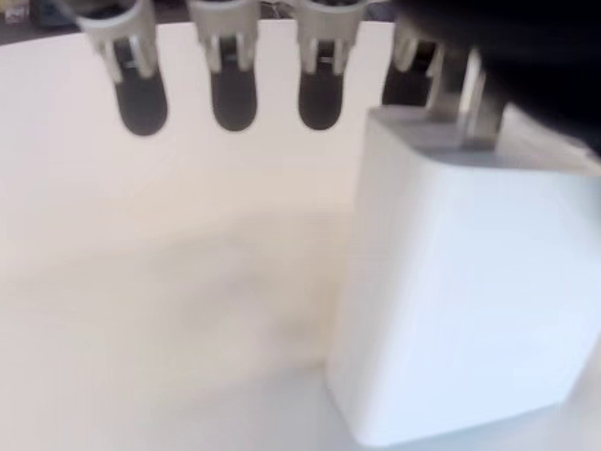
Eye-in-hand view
the charger at (478,289) distance from lens: 89 millimetres.
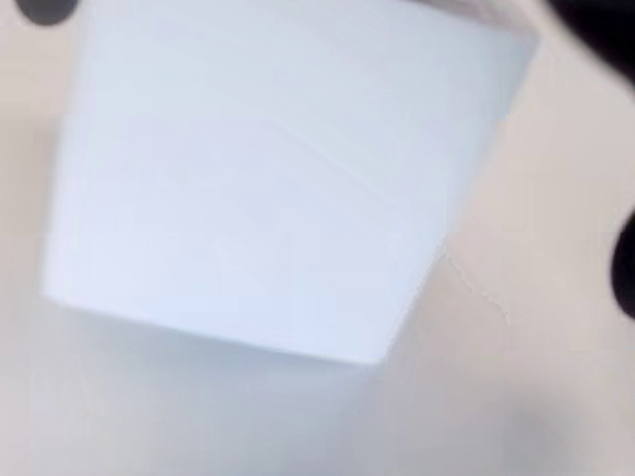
the white block-shaped charger at (268,165) distance from lens: 111 millimetres.
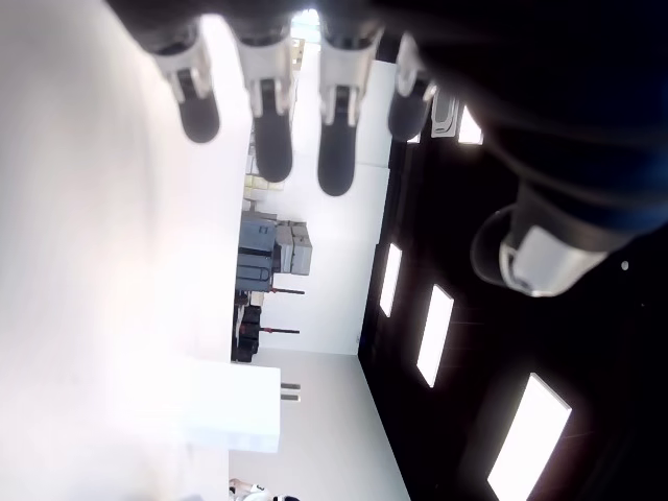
the spot at pixel (241,445) distance from lens: 182 millimetres.
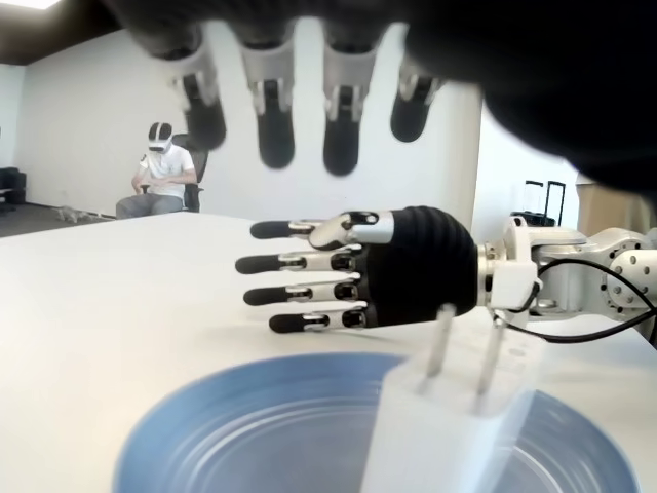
the seated person at (162,180) distance from lens: 2831 millimetres.
